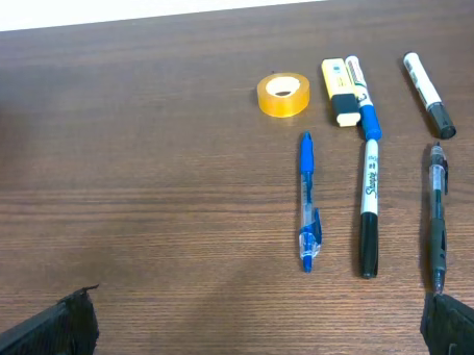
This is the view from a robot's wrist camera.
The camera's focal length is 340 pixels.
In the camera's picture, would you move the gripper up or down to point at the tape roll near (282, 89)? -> Up
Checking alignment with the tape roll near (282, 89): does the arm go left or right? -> Right
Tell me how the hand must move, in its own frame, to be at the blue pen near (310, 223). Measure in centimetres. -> Right by 3.5 cm, down by 5.8 cm and forward by 14.6 cm
